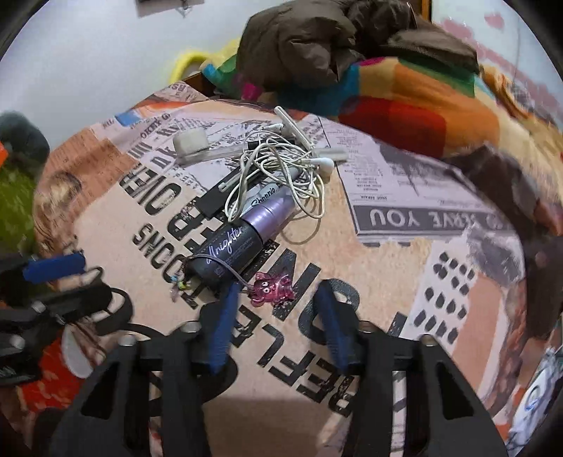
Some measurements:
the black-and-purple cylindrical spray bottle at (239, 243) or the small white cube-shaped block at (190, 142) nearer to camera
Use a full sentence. From the camera's viewpoint, the closer of the black-and-purple cylindrical spray bottle at (239, 243) and the small white cube-shaped block at (190, 142) is the black-and-purple cylindrical spray bottle.
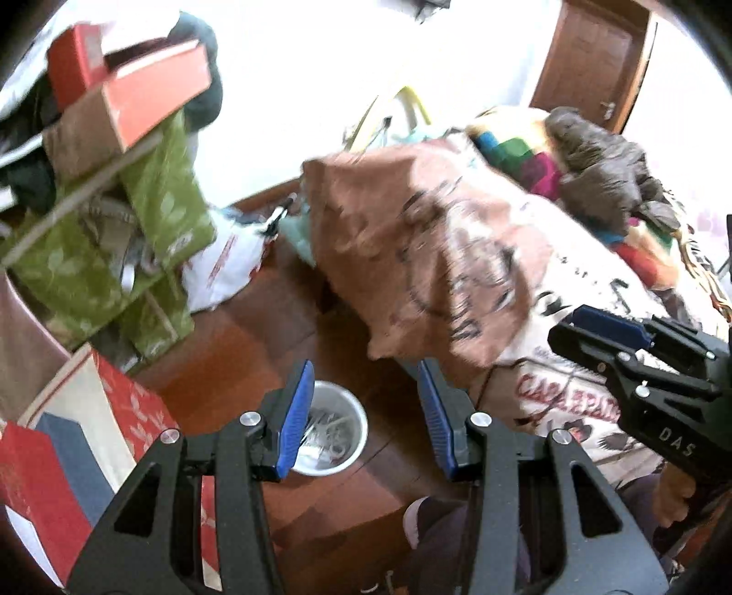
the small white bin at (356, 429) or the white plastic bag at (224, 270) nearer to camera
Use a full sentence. From the camera's viewpoint, the closer of the small white bin at (356, 429) and the white plastic bag at (224, 270) is the small white bin.
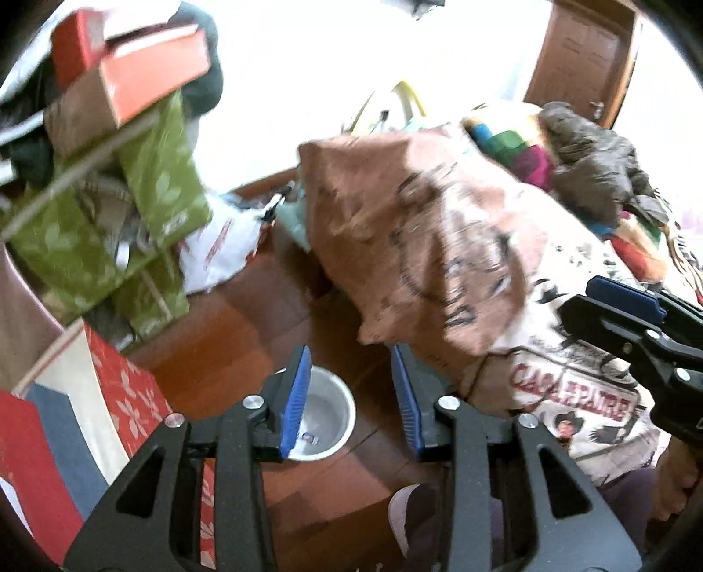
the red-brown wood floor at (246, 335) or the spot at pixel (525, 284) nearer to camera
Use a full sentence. From the camera's viewpoint, the closer of the red-brown wood floor at (246, 335) and the spot at pixel (525, 284) is the spot at pixel (525, 284).
